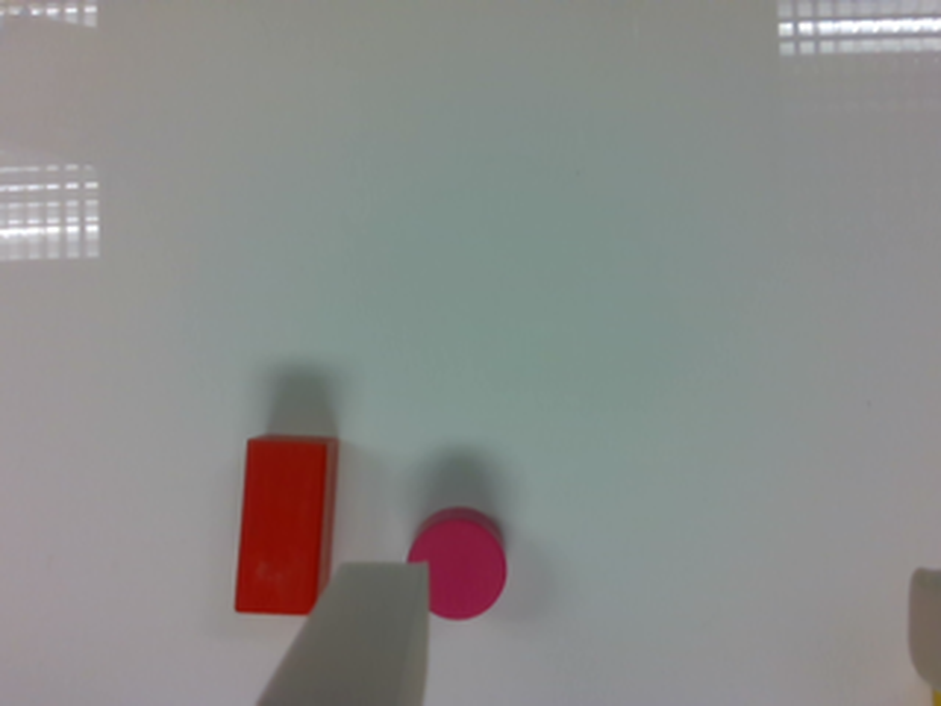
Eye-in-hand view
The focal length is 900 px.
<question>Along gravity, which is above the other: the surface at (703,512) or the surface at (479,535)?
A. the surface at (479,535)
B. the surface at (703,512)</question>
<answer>A</answer>
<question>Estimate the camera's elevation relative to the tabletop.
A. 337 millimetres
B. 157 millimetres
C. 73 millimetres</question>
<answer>A</answer>
